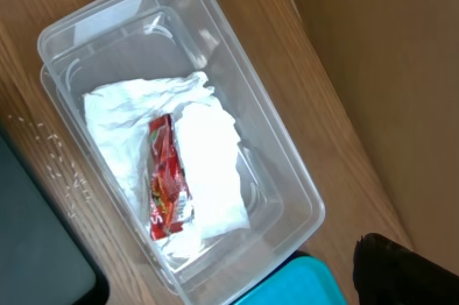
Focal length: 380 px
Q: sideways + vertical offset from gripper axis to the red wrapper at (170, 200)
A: left 0.7 cm; down 19.2 cm
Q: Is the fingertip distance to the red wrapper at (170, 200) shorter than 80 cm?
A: yes
